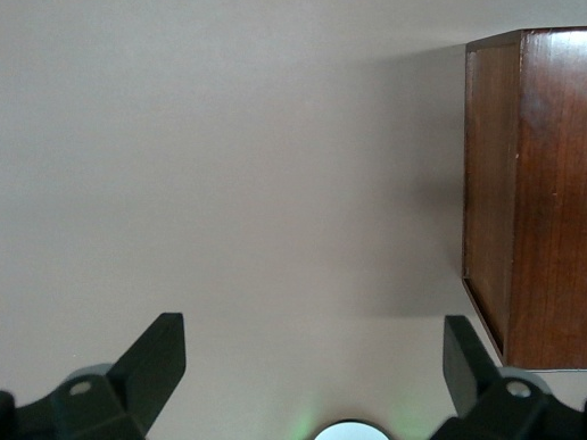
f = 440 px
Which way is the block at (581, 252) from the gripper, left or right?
right
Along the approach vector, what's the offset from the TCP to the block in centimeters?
25.9
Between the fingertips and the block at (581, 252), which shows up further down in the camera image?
the fingertips
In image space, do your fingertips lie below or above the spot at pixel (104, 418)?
above
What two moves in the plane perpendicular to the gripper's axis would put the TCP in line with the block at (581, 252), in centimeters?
24.3 right and 3.9 down
